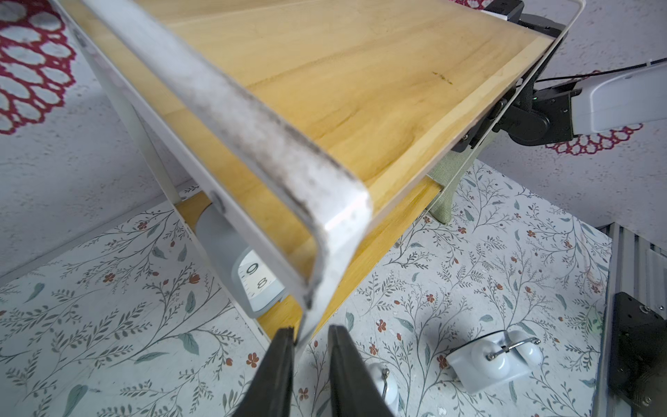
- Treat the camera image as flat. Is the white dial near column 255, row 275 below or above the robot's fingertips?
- The white dial near column 255, row 275 appears above the robot's fingertips in the camera image.
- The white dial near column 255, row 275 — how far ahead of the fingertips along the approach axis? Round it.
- 0.06 m forward.
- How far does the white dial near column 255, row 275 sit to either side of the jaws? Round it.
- Around 0.04 m to the left.
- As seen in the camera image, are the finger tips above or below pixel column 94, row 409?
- The finger tips appear above pixel column 94, row 409 in the camera image.
